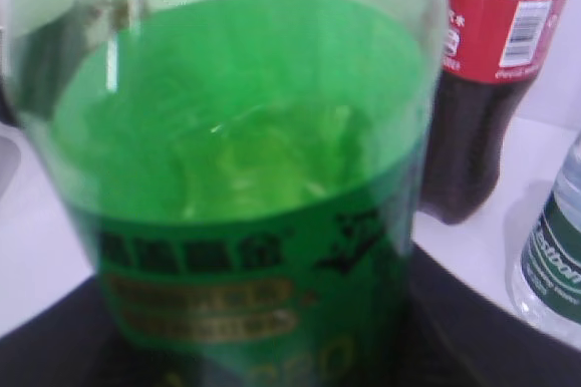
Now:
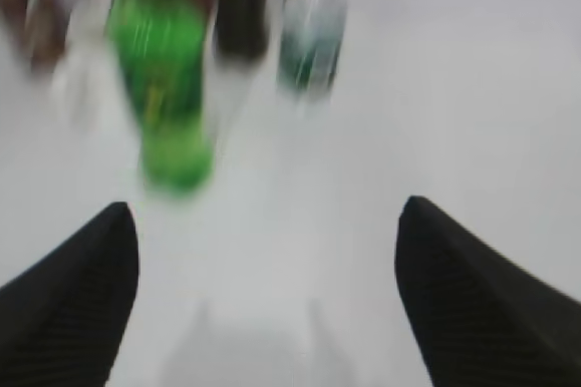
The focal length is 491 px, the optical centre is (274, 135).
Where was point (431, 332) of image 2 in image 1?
on the gripper
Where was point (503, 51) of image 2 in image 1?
out of view
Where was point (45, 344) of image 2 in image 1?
on the gripper
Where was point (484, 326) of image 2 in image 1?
on the gripper
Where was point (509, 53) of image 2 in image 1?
out of view
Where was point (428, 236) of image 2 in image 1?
on the gripper
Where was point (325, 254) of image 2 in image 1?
out of view
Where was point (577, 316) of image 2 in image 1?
on the gripper
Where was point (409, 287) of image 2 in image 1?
on the gripper
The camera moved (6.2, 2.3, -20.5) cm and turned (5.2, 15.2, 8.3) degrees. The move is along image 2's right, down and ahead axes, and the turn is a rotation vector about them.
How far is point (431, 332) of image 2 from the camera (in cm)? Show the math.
Same point in image 1: it moves with the camera, so can't triangulate
Depth by eye ≈ 10.1 cm
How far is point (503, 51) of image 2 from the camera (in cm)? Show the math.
Same point in image 1: out of view, so can't triangulate
Depth by eye ≈ 49.5 cm
